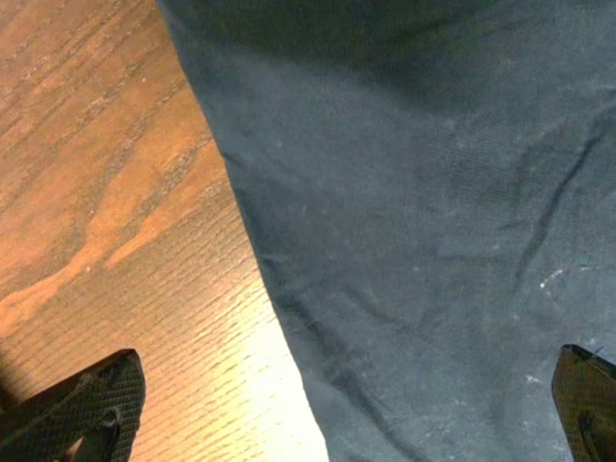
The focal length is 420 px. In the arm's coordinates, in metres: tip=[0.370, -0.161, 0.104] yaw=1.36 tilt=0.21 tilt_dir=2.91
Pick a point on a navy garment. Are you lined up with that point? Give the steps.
Navy garment: at (490, 153)
Going straight down, the gripper lands at: (345, 253)
Error right in the picture ~ 0.058 m
Error up in the picture ~ 0.048 m
Picture right, in the arm's axes = (cos(yaw), sin(yaw)) = (cos(1.36), sin(1.36)) = (0.209, 0.978)
Picture up, in the arm's axes = (-sin(yaw), cos(yaw)) = (-0.978, 0.209)
Move = error right * picture right + error up * picture up = 0.058 * (0.209, 0.978) + 0.048 * (-0.978, 0.209) = (-0.035, 0.067) m
New position = tip + move = (0.370, -0.161) + (-0.035, 0.067) = (0.335, -0.094) m
Length of the move = sqrt((-0.035)**2 + 0.067**2) = 0.076 m
Lined up (within 0.02 m)? 0.076 >= 0.02, so no
